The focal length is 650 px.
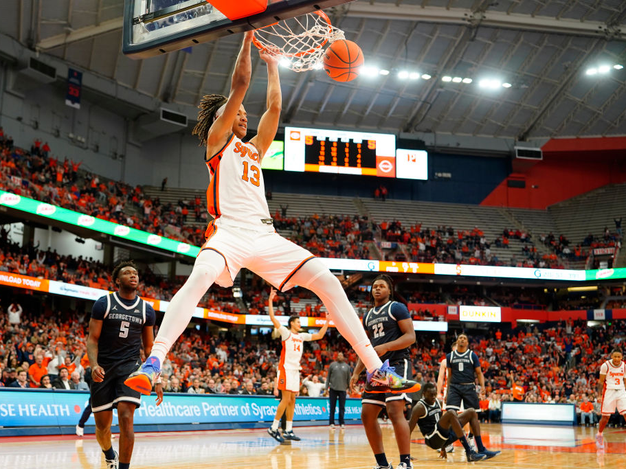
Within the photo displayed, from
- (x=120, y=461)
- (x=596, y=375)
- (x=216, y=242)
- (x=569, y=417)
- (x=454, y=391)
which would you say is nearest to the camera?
(x=216, y=242)

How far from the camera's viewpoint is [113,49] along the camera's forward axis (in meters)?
30.3

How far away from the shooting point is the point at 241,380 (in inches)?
910

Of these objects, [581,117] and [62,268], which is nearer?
[62,268]

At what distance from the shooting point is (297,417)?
1815cm

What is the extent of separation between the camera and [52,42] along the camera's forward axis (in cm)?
2813

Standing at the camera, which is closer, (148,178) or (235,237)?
(235,237)

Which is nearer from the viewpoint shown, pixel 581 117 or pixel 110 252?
pixel 110 252

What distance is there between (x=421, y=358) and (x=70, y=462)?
2678cm

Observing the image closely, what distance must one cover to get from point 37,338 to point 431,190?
2833cm

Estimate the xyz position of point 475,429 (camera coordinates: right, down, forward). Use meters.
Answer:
(2.45, 2.94, 9.82)

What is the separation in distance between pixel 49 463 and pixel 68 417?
464 centimetres

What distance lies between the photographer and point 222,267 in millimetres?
4356

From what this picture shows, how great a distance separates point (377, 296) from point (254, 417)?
10168 millimetres

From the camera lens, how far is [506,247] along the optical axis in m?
38.6

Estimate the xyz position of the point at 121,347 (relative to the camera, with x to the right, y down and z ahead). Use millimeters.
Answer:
(-1891, 1122, 6413)

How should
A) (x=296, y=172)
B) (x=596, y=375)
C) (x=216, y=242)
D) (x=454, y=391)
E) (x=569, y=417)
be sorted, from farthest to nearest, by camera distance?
(x=296, y=172)
(x=596, y=375)
(x=569, y=417)
(x=454, y=391)
(x=216, y=242)

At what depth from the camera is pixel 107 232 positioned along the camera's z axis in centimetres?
2619

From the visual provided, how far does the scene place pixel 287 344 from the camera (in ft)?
42.1

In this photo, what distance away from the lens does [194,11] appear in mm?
5355

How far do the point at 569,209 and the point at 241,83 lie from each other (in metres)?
41.0

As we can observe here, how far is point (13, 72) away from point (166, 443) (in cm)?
2337

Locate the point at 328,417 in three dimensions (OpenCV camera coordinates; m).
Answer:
(0.46, 5.61, 19.90)
